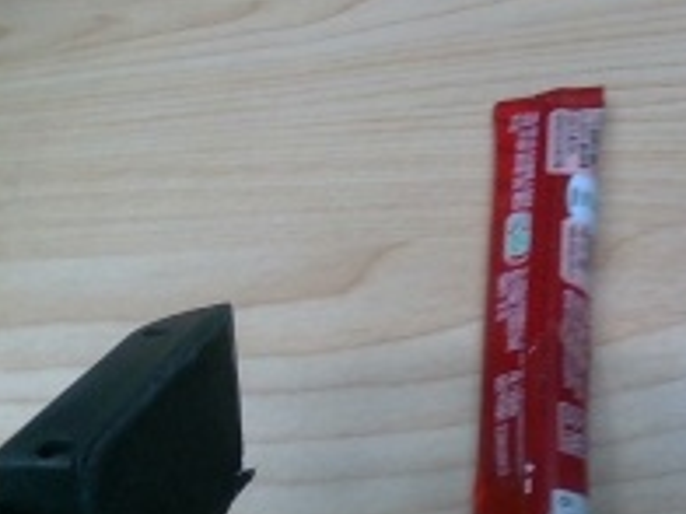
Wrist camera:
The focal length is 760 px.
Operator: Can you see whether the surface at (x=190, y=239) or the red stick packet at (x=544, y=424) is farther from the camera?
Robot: surface at (x=190, y=239)
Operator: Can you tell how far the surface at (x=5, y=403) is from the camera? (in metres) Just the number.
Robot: 0.175
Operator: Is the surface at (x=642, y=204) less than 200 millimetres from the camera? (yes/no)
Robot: Yes
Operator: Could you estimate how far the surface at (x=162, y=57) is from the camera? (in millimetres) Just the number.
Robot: 239
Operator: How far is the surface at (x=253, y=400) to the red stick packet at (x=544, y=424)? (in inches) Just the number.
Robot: 2.4
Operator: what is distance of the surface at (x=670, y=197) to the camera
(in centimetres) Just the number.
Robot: 16.4
